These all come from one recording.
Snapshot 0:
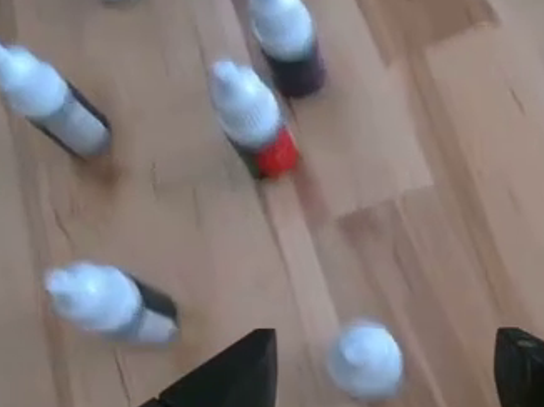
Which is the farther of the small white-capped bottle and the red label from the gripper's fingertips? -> red label
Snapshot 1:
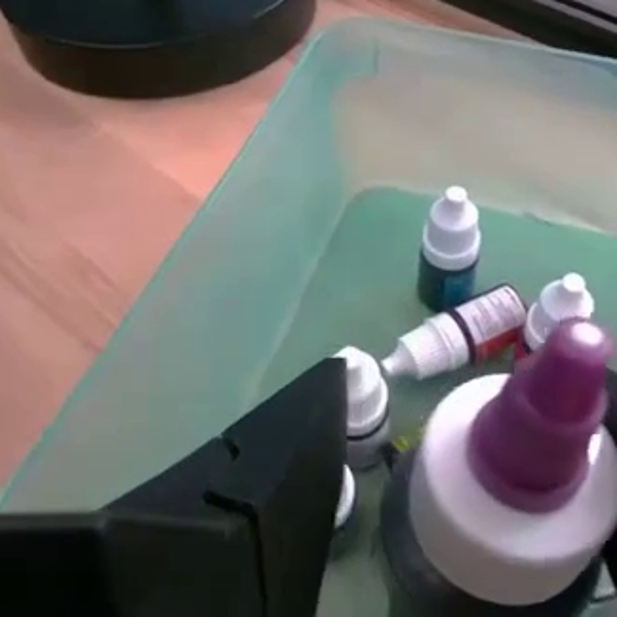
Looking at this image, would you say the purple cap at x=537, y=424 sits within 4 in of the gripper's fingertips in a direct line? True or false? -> True
